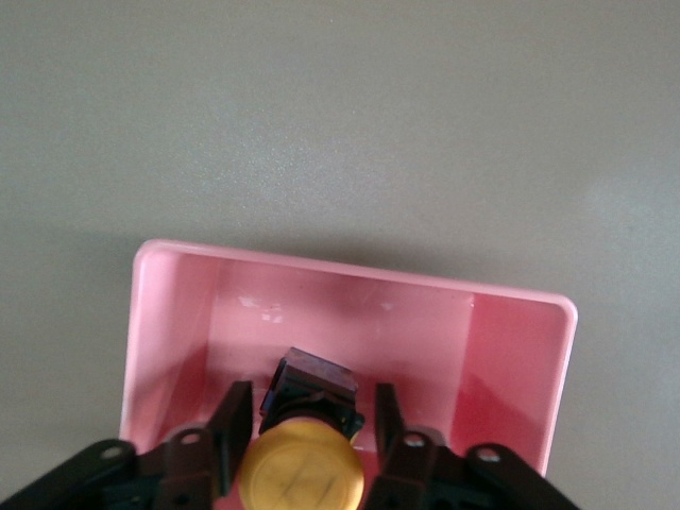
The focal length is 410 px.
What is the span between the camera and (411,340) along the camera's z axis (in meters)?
0.204

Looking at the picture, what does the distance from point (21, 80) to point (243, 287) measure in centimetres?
13.8

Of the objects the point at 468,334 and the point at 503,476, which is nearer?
the point at 503,476

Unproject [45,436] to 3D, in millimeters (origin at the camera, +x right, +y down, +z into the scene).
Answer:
(-147, 89, 201)

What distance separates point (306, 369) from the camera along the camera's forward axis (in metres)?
0.183

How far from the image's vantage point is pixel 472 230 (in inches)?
7.93

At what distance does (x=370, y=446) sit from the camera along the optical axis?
21.0 cm

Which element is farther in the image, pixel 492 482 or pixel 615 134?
pixel 615 134

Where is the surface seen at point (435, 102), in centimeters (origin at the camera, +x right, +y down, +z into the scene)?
(4.4, -7.3, 19.5)

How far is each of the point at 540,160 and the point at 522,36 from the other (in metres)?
0.059

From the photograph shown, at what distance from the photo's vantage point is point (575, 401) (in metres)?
0.212

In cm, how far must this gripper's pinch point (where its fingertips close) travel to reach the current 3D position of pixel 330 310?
5.0

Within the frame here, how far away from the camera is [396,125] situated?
0.195 metres

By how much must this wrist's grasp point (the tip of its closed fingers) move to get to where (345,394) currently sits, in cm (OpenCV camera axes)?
(1.2, -0.1, 1.0)

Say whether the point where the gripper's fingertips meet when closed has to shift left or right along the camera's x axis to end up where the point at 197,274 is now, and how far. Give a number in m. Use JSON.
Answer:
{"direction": "left", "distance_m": 0.050}

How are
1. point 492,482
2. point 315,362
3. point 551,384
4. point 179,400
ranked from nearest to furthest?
point 492,482 → point 551,384 → point 179,400 → point 315,362

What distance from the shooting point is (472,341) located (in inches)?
7.89

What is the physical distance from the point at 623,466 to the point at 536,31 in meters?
0.228

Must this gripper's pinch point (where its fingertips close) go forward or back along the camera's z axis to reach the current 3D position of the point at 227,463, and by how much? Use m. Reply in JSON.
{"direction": "back", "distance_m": 0.039}

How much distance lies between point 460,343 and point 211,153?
152 millimetres

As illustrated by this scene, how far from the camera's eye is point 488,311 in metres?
0.188

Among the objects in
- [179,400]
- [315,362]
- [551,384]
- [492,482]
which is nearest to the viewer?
[492,482]

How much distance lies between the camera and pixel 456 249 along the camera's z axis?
0.662ft

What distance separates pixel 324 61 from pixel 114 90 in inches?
3.86

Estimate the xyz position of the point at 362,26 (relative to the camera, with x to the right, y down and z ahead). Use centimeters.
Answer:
(0.9, -10.7, 19.0)

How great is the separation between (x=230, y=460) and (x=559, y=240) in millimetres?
177

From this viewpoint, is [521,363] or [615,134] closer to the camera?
[521,363]
